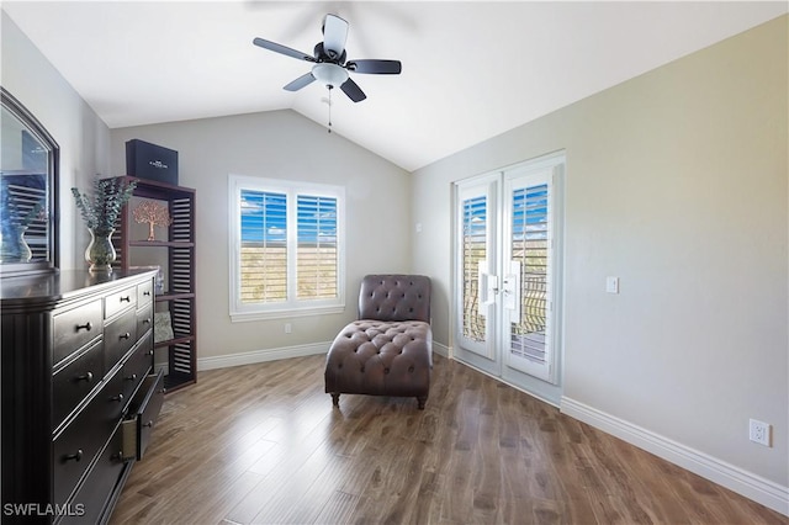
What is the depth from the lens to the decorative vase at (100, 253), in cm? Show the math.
Edge pixels: (100, 229), (100, 272)
Real size parallel to the image plane ≈ 28.0 cm
Apparent size = 272 - 229 = 43 px
Focal length ≈ 350 px
Distance from the camera = focal length · real size / apparent size = 350 · 28.0 / 43 = 227.9 cm
